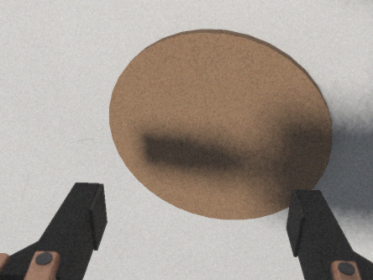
**Question:** How far left/right, up/down and in/out from the fingertips is the coaster near (220, 123)?
**Answer:** right by 1.0 cm, up by 1.8 cm, forward by 3.6 cm

